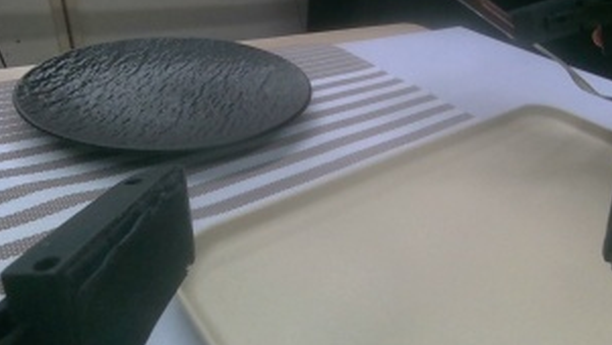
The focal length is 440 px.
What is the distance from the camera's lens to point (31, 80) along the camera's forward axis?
1.107 feet

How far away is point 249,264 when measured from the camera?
22.7 centimetres

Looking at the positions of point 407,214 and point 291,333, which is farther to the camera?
point 407,214

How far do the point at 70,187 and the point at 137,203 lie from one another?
0.727ft

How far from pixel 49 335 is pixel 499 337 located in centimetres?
19.1

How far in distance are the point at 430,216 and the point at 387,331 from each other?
0.091m

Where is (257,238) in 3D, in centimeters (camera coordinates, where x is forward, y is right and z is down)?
(24.2, -2.5, 3.5)

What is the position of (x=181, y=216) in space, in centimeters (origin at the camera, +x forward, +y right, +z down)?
(9.1, -2.4, 0.9)

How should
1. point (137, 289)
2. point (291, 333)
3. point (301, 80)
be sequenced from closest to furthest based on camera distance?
point (137, 289), point (291, 333), point (301, 80)

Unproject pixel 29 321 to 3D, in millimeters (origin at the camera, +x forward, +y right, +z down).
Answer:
(61, -35, 19)

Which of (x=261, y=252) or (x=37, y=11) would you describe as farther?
(x=37, y=11)

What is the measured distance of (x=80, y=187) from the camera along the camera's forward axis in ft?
0.893

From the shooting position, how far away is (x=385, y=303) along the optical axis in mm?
211

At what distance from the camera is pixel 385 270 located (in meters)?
0.228

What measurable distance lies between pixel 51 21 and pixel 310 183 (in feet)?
4.445

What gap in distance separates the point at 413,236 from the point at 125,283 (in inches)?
7.91

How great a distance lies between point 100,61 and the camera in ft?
1.277

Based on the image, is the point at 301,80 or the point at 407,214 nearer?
the point at 407,214

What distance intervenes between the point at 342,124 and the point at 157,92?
153mm

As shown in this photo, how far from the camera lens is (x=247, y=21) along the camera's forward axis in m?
1.688

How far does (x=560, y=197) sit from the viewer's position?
0.294 meters

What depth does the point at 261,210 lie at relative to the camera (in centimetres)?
25.0

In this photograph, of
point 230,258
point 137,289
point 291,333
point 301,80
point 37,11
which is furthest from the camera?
point 37,11
